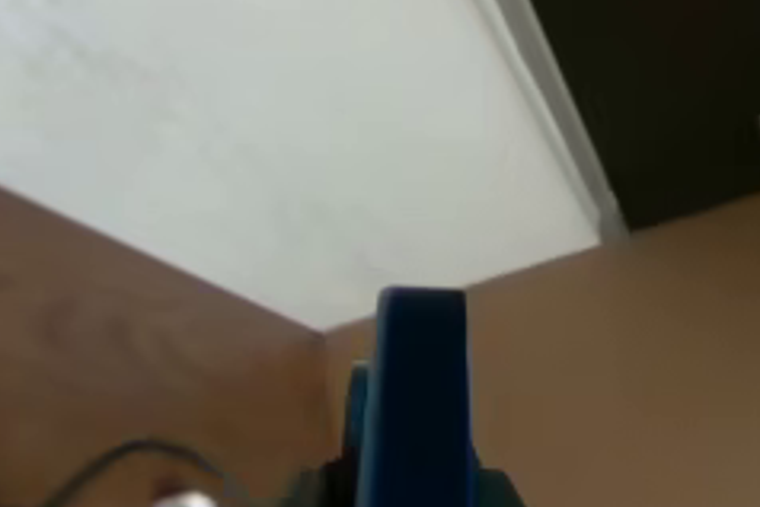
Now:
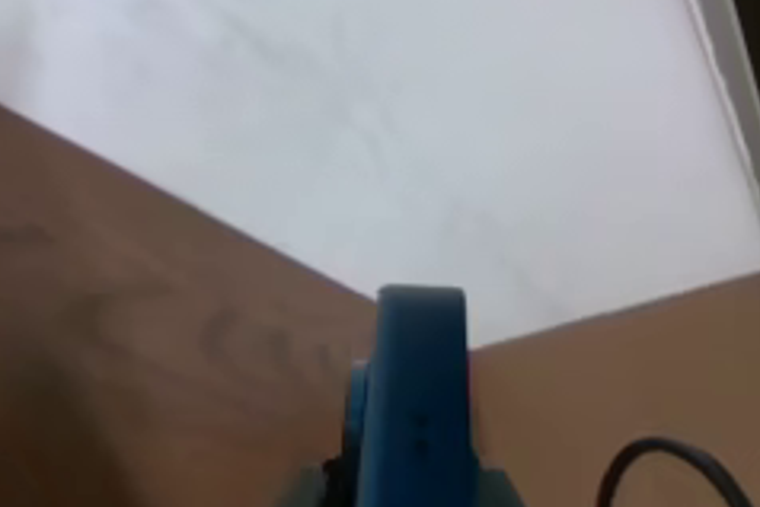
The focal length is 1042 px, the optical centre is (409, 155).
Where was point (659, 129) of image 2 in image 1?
[471, 121]
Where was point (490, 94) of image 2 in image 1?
[307, 92]
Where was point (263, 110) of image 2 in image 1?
[90, 110]
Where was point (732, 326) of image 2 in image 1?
[562, 302]
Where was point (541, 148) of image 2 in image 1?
[363, 140]
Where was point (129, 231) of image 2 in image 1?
out of view
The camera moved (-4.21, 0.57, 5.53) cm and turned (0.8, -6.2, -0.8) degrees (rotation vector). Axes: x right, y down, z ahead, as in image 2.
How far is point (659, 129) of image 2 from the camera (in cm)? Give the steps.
Same point in image 1: (471, 121)
Lens distortion: small
Without the rotation = (471, 121) rotated by (-0.8, 6.2, 0.8) degrees = (586, 137)
Disparity in x = 586 - 659 = -73 px
Pixels from centre = 586 - 409 = 177 px
Depth = (focal length × move right - pixels from centre × move ahead) / disparity = (1042 × (-4.21) - 177 × 5.53) / (-73) = (-4386.82 - 978.81) / (-73) = -5365.63 / (-73) = 73.5 cm
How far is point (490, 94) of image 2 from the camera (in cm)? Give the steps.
Same point in image 1: (307, 92)
Lens distortion: small
Without the rotation = (307, 92) rotated by (-0.8, 6.2, 0.8) degrees = (421, 106)
Disparity in x = 421 - 490 = -69 px
Pixels from centre = 421 - 409 = 12 px
Depth = (focal length × move right - pixels from centre × move ahead) / disparity = (1042 × (-4.21) - 12 × 5.53) / (-69) = (-4386.82 - 66.36) / (-69) = -4453.18 / (-69) = 64.5 cm
